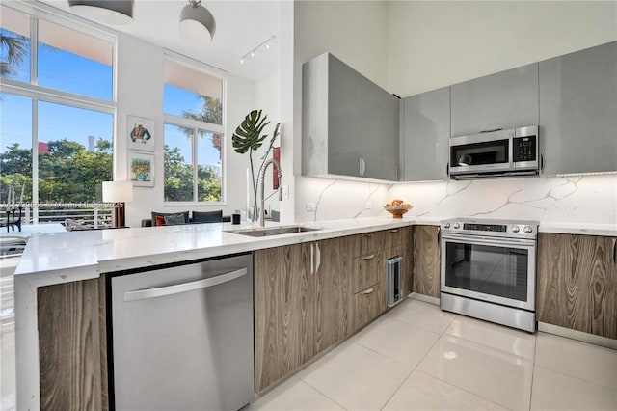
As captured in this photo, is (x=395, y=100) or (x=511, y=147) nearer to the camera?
(x=511, y=147)

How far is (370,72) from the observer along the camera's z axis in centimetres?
338

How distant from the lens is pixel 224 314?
1258mm

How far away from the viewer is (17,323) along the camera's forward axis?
0.74m

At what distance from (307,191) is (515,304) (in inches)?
78.6

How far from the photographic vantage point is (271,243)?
145cm

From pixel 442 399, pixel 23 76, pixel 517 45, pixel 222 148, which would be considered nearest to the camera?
pixel 442 399

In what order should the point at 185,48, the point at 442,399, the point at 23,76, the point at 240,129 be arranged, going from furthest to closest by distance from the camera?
the point at 185,48 > the point at 23,76 > the point at 240,129 > the point at 442,399

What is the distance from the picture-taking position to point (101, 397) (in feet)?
3.08

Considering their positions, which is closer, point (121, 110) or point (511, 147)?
point (511, 147)

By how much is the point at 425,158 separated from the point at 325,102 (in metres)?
1.46

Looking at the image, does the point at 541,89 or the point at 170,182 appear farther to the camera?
the point at 170,182

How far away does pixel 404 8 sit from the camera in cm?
357

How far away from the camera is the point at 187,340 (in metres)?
1.13

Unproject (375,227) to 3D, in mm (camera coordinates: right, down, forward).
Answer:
(549, 178, 2240)

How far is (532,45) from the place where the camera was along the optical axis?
8.92ft

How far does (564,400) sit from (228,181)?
6089 millimetres

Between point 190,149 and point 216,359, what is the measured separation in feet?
18.2

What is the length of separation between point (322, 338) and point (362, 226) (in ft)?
2.84

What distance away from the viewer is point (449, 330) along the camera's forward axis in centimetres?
228

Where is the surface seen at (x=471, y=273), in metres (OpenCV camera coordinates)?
(1.50, 0.62, 2.51)

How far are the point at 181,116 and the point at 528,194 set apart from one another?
604cm

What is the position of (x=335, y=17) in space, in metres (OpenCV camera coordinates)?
(0.28, -1.93, 2.82)
